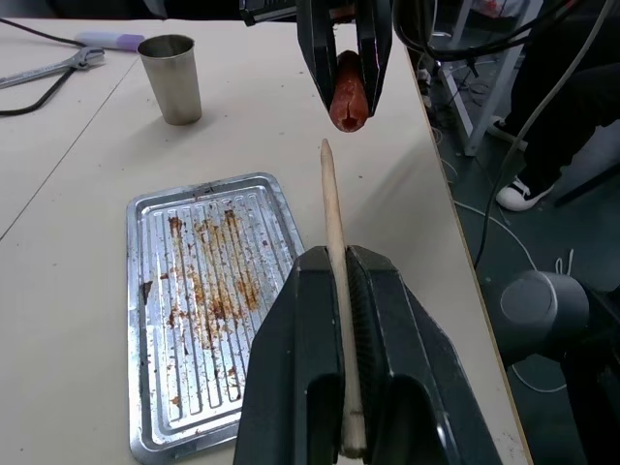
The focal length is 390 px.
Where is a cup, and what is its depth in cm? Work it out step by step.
Pixel: (167, 55)
Opposite edges: (164, 35), (174, 124)
Span in pixels = √((174 − 164)² + (124 − 35)²) = 90 px
Actual span ≈ 9.5 cm
Distance = focal length × actual span ÷ span in pixels = 390 × 9.5 ÷ 90 = 41.2 cm
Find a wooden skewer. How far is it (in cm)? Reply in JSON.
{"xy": [354, 430], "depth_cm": 6.7}
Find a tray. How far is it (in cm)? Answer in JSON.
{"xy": [214, 247], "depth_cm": 31.7}
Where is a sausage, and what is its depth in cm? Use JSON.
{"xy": [350, 113], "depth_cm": 14.3}
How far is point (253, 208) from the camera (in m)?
0.349
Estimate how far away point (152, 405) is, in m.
0.231
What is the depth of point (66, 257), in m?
0.313
